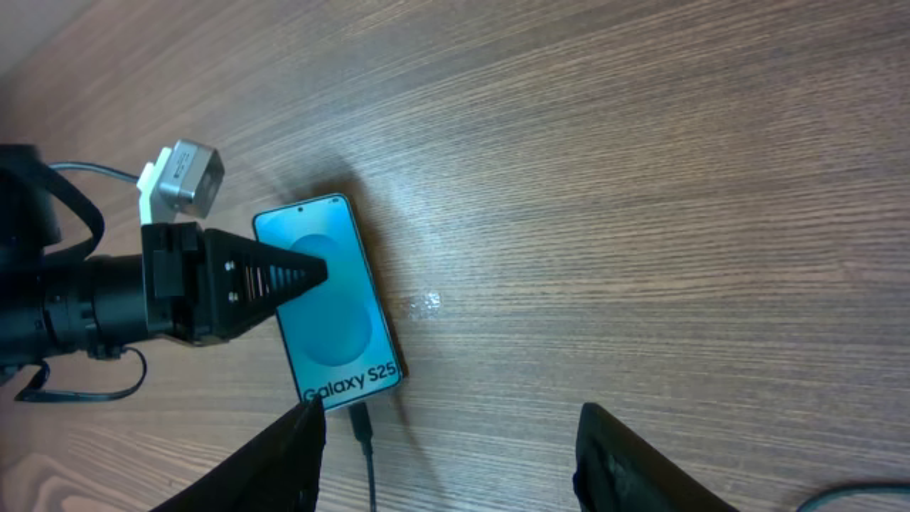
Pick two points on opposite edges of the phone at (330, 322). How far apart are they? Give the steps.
Actual size ≈ 14.2 cm
Edge pixels: (294, 204), (355, 401)
Size in pixels = √((355 − 294)² + (401 − 204)²) = 206 px
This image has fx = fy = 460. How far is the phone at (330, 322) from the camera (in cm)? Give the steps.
Depth = focal length × actual size ÷ size in pixels = 460 × 14.2 ÷ 206 = 31.7 cm
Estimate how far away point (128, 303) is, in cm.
25.5
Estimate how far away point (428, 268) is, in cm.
31.1
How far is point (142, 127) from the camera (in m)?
0.49
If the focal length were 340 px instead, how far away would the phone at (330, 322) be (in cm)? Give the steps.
Depth = focal length × actual size ÷ size in pixels = 340 × 14.2 ÷ 206 = 23.4 cm
